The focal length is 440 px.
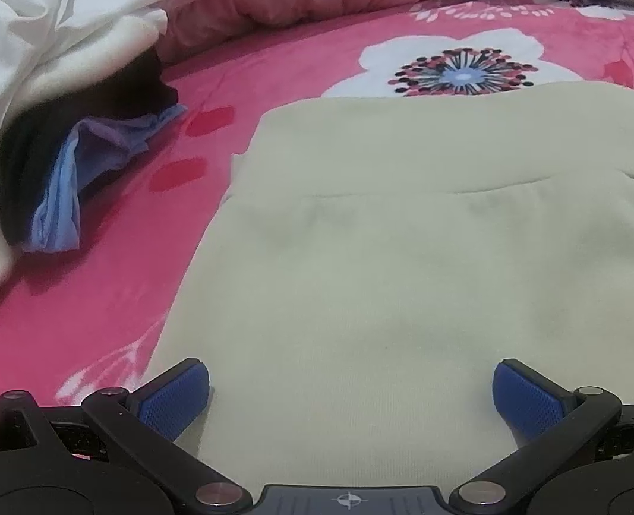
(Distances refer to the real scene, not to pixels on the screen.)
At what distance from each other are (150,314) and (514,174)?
193 millimetres

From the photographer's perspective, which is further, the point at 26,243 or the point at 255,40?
the point at 255,40

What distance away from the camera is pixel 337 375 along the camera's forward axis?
0.146 meters

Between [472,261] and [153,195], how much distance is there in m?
0.226

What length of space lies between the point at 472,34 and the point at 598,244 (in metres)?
0.364

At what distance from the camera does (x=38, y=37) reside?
0.717 ft

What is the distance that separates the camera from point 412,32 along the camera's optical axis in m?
0.446

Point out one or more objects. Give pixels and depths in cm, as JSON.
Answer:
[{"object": "pink bed", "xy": [111, 286], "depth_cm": 23.4}, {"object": "folded cream garment", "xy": [439, 239], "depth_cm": 18.3}]

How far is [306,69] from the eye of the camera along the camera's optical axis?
0.414 metres

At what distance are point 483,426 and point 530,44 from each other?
1.397 feet

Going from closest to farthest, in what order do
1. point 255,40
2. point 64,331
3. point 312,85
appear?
1. point 64,331
2. point 312,85
3. point 255,40

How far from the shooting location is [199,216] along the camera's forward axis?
270 mm

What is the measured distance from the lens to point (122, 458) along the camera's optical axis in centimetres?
7.2

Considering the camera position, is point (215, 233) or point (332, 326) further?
point (215, 233)

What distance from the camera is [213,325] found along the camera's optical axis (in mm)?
171

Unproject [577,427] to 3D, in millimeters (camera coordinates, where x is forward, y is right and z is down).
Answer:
(73, 51, 34)

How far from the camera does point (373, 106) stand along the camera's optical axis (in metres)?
0.254

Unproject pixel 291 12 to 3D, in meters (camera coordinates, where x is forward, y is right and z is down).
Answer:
(0.503, -0.037, -0.311)
